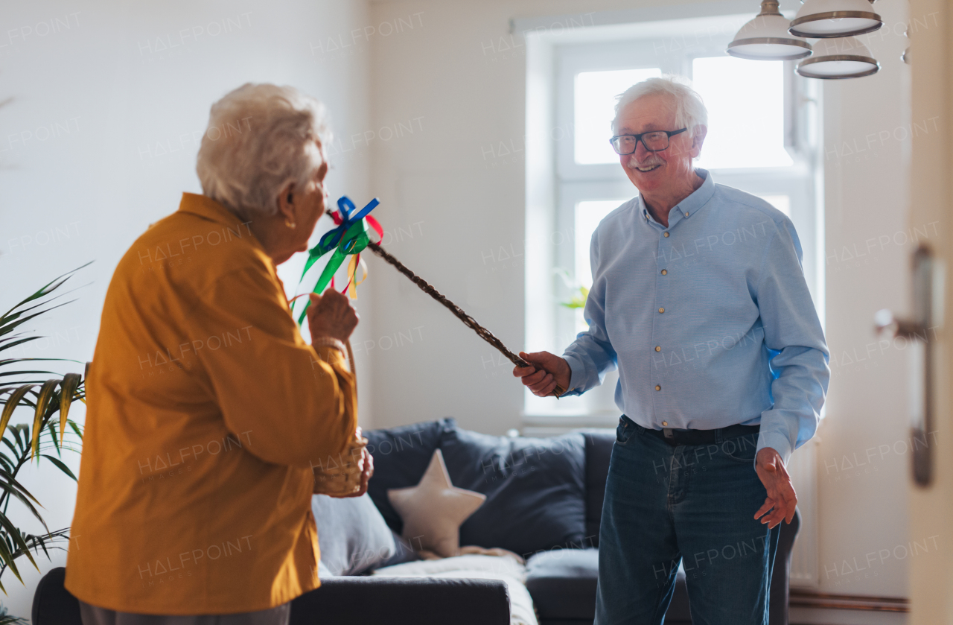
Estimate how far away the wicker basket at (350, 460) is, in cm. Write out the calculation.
Opposite edges: (348, 341), (327, 495)
Actual size ≈ 24.4 cm
Apparent size = √((348 - 327)² + (495 - 341)²) = 155 px
Focal length ≈ 800 px
Distance from the camera = focal length · actual size / apparent size = 800 · 24.4 / 155 = 125.9 cm
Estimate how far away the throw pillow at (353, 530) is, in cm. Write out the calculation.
Opposite edges: (317, 538), (393, 538)
Actual size ≈ 25.6 cm
Apparent size = 393 - 317 = 76 px
Distance from the camera = focal length · actual size / apparent size = 800 · 25.6 / 76 = 269.5 cm
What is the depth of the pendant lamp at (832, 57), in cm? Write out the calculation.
Opposite edges: (796, 67), (877, 61)
Actual size ≈ 23.4 cm
Apparent size = √((877 - 796)² + (67 - 61)²) = 81 px
Distance from the camera = focal length · actual size / apparent size = 800 · 23.4 / 81 = 231.1 cm
